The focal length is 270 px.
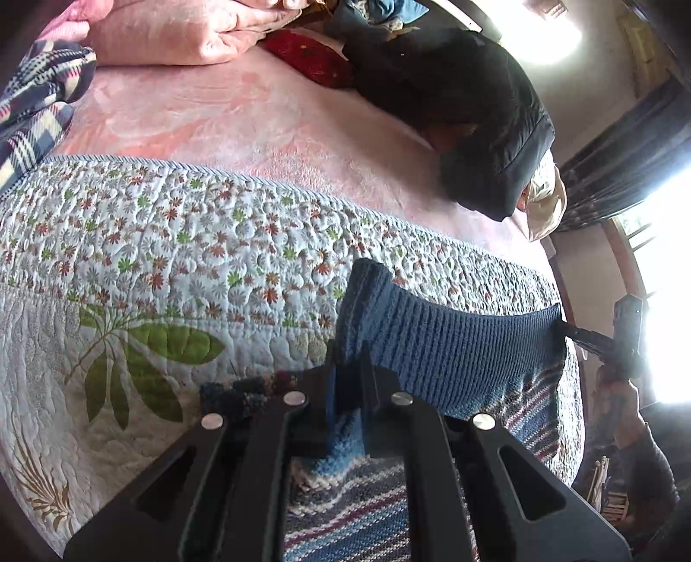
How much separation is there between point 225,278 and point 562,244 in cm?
284.0

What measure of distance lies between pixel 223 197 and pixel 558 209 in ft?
2.751

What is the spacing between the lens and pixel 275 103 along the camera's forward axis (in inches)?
13.11

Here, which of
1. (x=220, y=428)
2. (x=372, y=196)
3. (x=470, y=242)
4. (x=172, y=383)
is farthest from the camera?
(x=470, y=242)

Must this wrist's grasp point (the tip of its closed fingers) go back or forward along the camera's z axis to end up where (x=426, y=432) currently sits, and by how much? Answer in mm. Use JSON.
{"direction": "back", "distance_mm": 69}

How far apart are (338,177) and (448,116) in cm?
28.3

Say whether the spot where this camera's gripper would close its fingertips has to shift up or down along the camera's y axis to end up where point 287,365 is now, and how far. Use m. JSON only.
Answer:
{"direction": "down", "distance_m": 0.031}

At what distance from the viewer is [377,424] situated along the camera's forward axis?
0.072 m

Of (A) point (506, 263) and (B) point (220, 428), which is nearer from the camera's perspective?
(B) point (220, 428)

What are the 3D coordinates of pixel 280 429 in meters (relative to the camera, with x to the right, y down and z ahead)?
(-0.018, 0.039, 0.062)

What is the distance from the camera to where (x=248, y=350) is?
192mm

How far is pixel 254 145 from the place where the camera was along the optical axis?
0.279 m

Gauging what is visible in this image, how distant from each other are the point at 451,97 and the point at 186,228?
49.2 centimetres

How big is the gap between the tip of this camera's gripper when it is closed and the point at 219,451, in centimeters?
8.5

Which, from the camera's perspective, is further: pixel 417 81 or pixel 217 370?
pixel 417 81

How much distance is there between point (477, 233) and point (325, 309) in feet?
1.232

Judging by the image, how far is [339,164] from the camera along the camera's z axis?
1.119 ft

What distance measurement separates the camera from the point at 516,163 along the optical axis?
37.1 centimetres

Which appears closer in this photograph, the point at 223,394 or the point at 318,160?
the point at 223,394

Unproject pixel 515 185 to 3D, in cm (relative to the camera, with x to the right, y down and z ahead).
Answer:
(30.1, -17.7, 38.2)

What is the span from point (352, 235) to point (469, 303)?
20.4 cm

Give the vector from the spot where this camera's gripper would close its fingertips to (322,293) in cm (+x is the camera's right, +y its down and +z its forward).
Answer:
(-2.3, -2.6, 11.7)

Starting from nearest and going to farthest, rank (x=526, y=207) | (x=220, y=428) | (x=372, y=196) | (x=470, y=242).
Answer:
(x=220, y=428) < (x=372, y=196) < (x=470, y=242) < (x=526, y=207)

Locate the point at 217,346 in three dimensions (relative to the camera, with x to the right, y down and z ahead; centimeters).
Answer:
(-10.1, 4.8, 18.1)

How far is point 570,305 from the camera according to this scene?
1.853m

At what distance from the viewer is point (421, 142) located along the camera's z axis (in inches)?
20.46

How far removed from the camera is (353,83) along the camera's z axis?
467 mm
